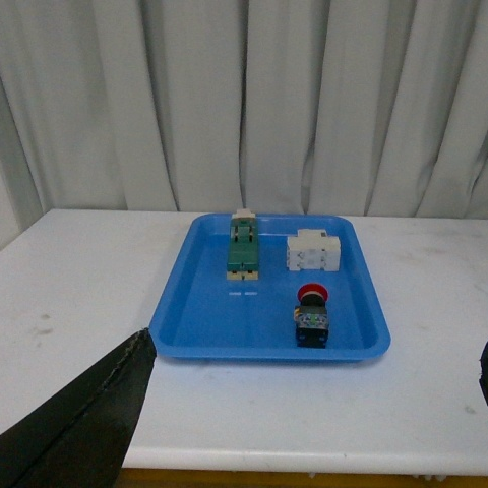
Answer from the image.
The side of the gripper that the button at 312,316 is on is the right.
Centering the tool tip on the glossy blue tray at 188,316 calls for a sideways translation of one hundred sixteen millimetres left.
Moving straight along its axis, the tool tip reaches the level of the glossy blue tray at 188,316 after three hundred twenty-three millimetres.
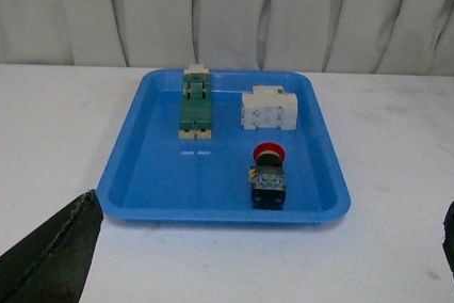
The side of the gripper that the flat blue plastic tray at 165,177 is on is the left.
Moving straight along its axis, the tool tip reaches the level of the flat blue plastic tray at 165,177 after three hundred twenty-four millimetres.
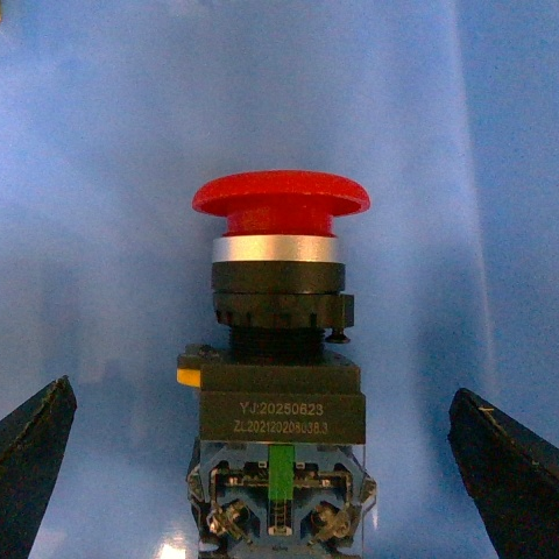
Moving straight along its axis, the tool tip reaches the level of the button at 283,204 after nine millimetres.
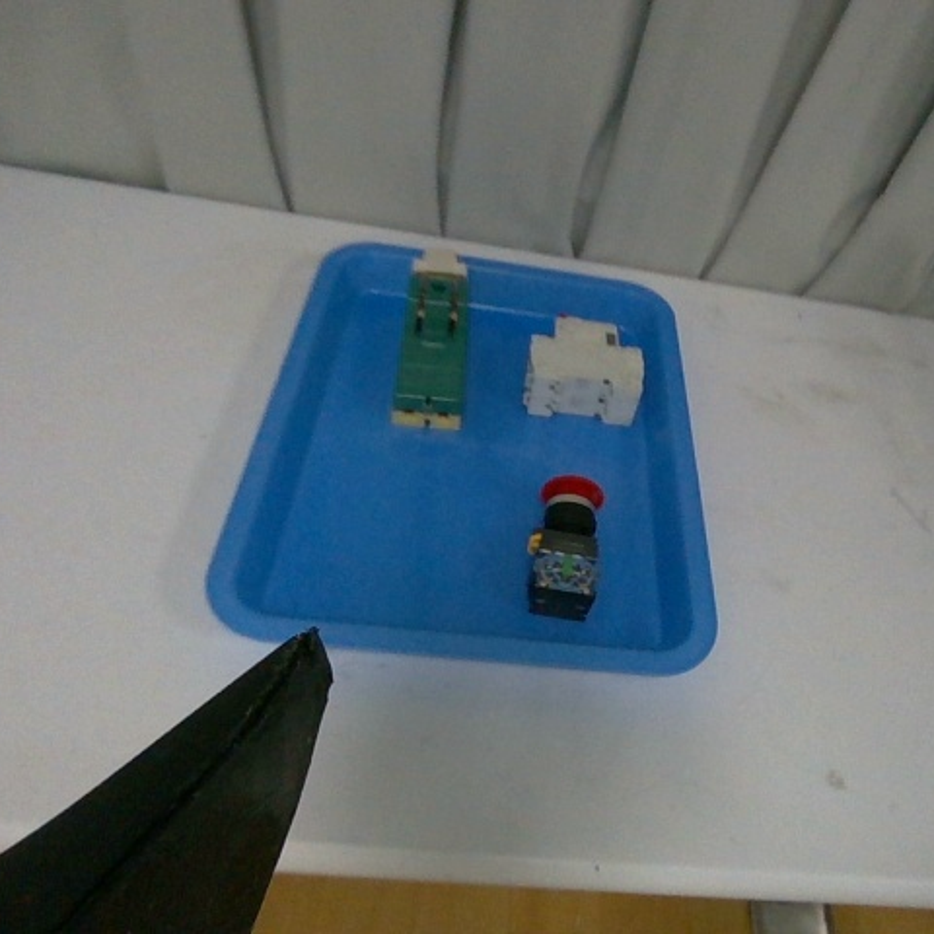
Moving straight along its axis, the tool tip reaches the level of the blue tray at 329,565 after two hundred sixty-five millimetres.
